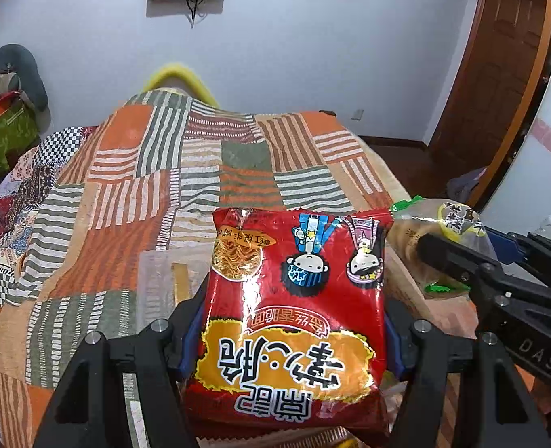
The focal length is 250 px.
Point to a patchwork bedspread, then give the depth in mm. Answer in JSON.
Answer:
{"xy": [219, 168], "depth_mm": 463}

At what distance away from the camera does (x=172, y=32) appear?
931mm

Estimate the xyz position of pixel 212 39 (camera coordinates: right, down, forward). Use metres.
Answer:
(-0.359, -0.975, 1.034)

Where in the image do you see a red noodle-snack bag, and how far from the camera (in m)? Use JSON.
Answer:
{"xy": [292, 295], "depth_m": 0.090}

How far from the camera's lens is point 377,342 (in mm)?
78

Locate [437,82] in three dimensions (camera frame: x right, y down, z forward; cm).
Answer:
(135.1, -118.9, 150.9)

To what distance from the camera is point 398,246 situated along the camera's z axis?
13.7 centimetres

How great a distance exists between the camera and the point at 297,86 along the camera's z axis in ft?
4.524

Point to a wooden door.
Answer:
(506, 72)

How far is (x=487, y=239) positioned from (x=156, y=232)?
1.219ft

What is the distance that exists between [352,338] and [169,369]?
6.4cm

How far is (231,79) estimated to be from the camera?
1242 millimetres

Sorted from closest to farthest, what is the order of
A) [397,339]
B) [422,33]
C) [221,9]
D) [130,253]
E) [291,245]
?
[397,339]
[291,245]
[130,253]
[221,9]
[422,33]

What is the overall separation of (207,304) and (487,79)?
2180 mm

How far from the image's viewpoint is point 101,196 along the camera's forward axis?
0.402 m

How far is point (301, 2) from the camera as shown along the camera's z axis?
3.154 feet

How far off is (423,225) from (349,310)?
0.244ft

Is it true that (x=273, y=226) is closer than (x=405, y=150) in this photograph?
Yes

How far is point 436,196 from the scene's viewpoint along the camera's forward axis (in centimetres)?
149.2

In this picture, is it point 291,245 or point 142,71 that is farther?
point 142,71
